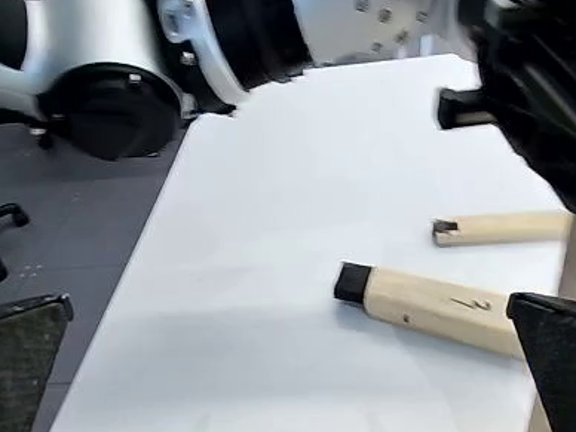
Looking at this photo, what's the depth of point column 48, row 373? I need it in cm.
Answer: Its depth is about 8.4 centimeters.
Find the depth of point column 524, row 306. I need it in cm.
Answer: Close to 9.1 centimeters.
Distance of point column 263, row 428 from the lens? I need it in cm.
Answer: Point column 263, row 428 sits about 25.3 centimeters away.
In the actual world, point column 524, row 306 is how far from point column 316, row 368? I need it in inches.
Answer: 8.3 inches
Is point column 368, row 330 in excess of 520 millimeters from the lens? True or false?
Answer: False
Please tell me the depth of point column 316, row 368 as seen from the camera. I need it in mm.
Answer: Looks like 284 millimeters.
